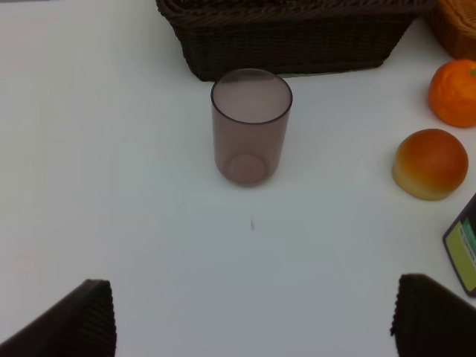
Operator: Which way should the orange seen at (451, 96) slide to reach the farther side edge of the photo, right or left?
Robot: left
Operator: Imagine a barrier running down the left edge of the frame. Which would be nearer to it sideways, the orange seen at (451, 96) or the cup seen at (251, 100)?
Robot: the cup
